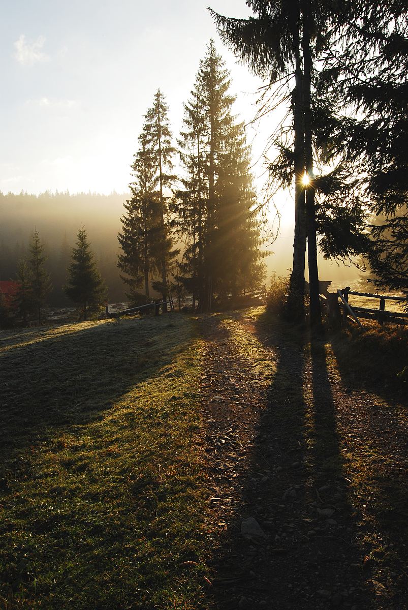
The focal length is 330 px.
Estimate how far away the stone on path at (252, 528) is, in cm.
400.4
